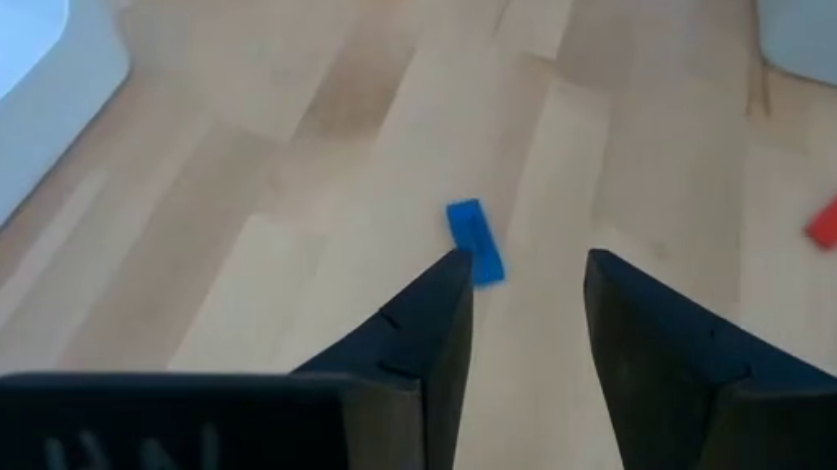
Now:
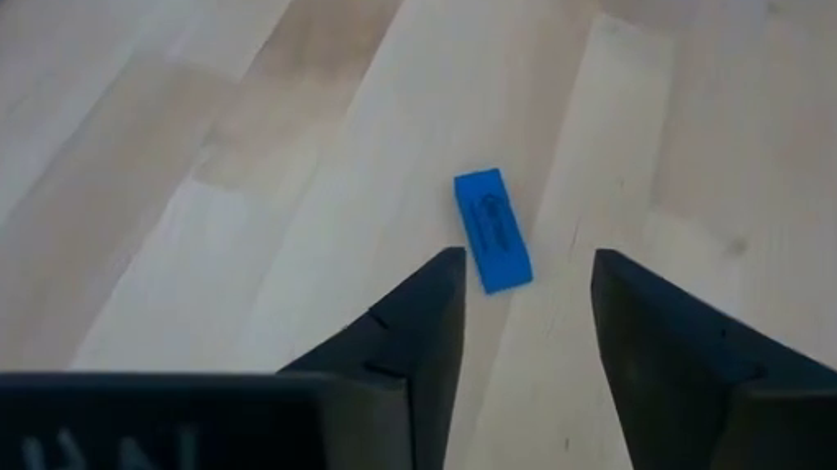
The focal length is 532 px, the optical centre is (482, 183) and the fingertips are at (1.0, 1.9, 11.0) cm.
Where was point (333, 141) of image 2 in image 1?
[356, 184]
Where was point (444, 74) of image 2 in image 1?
[436, 130]
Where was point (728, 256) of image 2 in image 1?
[655, 258]
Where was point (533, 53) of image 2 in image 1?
[503, 111]
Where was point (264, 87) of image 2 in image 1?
[305, 146]
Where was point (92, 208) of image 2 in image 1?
[185, 241]
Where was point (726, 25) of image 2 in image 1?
[653, 83]
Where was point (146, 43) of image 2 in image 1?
[219, 118]
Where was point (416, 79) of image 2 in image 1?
[416, 134]
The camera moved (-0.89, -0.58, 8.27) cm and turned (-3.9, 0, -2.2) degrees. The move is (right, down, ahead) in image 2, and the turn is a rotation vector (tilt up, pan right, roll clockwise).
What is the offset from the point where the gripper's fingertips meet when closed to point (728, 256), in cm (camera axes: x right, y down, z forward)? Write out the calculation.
Match in image 1: (655, 258)
Lens distortion: small
Corrected for the turn = (655, 258) rotated by (3.9, 0, 2.2) degrees = (651, 228)
Shift in x = 651 − 728 = -77 px
Pixels from centre = 651 − 482 = 169 px
Depth = (focal length × move right − pixels from centre × move ahead) / shift = (532 × (-0.89) − 169 × 8.27) / (-77) = (-473.48 − 1397.63) / (-77) = -1871.11 / (-77) = 24.3 cm
Right of the camera = (x − centre x) × depth / focal length = (728 − 482) × 24.3 / 532 = 11.2 cm
Down from the camera = (y − centre y) × depth / focal length = (256 − 183) × 24.3 / 532 = 3.3 cm
From the fingertips = (right, down, depth) − fingertips = (11.2, 3.3, 24.3) − (1.0, 1.9, 11.0) = (10.2, 1.4, 13.3) cm
Between the fingers? no
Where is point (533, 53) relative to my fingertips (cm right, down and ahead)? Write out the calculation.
Match in image 1: (503, 111)
Lens distortion: small
Corrected for the turn = (503, 111) rotated by (3.9, 0, 2.2) degrees = (507, 75)
Shift in x = 507 − 533 = -26 px
Pixels from centre = 507 − 482 = 25 px
Depth = (focal length × move right − pixels from centre × move ahead) / shift = (532 × (-0.89) − 25 × 8.27) / (-26) = (-473.48 − 206.75) / (-26) = -680.23 / (-26) = 26.2 cm
Right of the camera = (x − centre x) × depth / focal length = (533 − 482) × 26.2 / 532 = 2.5 cm
Down from the camera = (y − centre y) × depth / focal length = (53 − 183) × 26.2 / 532 = -6.4 cm
From the fingertips = (right, down, depth) − fingertips = (2.5, -6.4, 26.2) − (1.0, 1.9, 11.0) = (1.5, -8.3, 15.2) cm
Between the fingers? no
